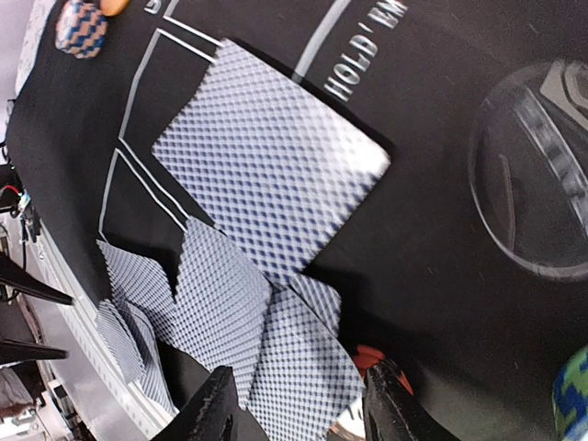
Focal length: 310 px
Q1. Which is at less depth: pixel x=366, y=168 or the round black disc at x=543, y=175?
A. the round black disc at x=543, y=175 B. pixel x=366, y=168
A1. A. the round black disc at x=543, y=175

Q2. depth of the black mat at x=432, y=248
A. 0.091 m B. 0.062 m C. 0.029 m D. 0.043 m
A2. A. 0.091 m

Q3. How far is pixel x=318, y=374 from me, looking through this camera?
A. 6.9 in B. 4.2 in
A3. B. 4.2 in

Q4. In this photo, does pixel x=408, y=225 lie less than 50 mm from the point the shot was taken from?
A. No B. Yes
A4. A. No

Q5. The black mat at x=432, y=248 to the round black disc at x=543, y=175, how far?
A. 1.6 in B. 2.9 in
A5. A. 1.6 in

